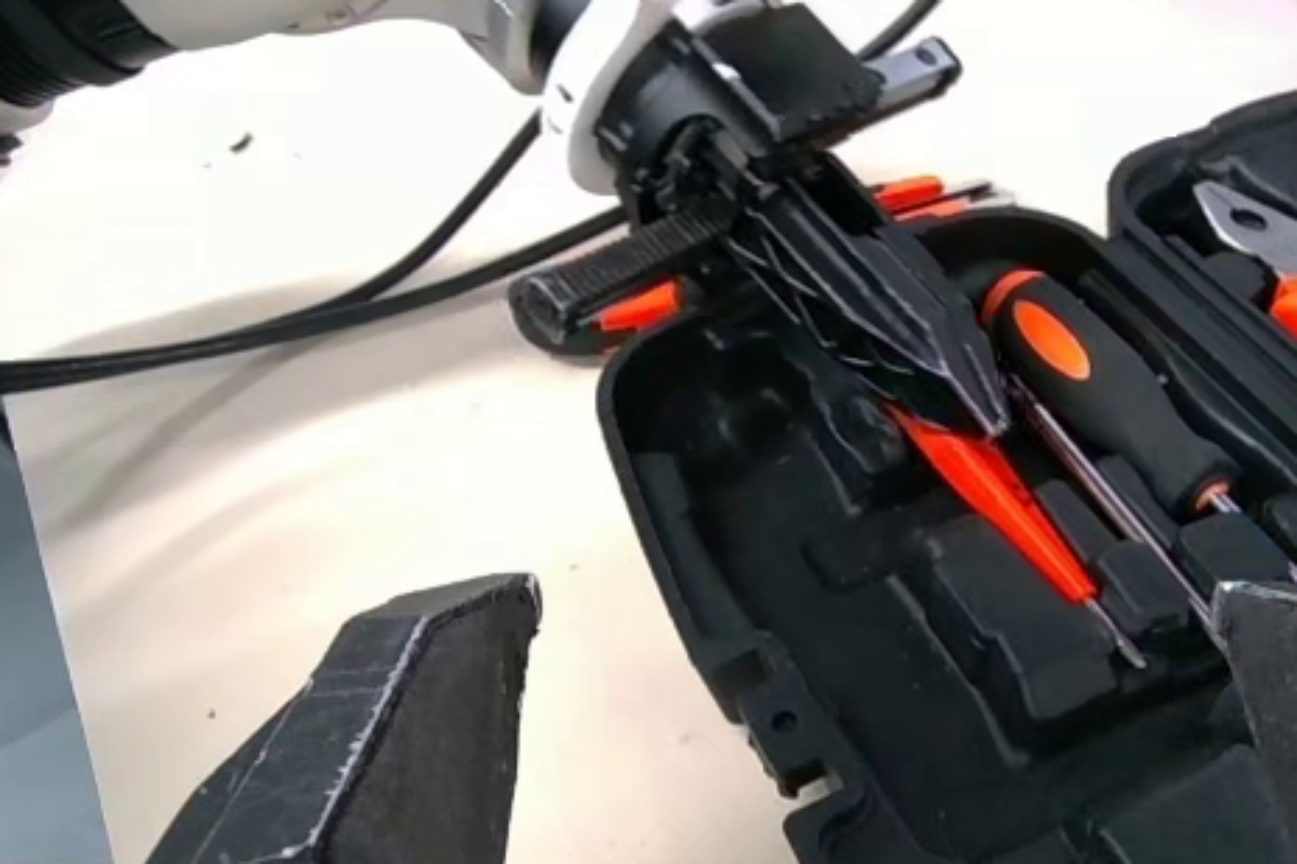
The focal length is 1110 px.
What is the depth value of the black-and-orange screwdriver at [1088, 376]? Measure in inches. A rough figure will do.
10
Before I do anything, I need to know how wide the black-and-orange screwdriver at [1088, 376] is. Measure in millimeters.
24
